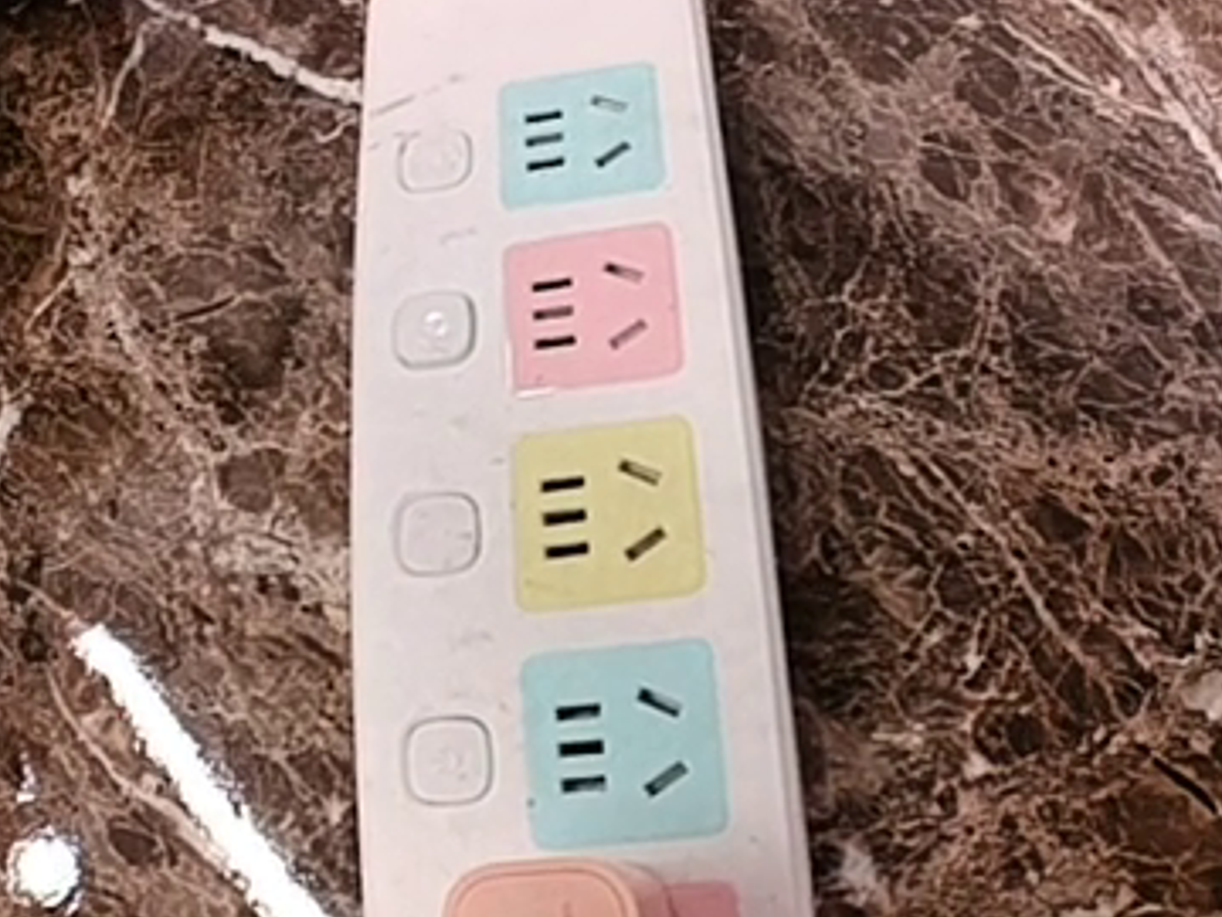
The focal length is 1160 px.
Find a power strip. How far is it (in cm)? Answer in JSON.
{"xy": [565, 606], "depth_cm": 20.5}
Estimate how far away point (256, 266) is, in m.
0.266
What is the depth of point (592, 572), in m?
0.206
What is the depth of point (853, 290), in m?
0.249
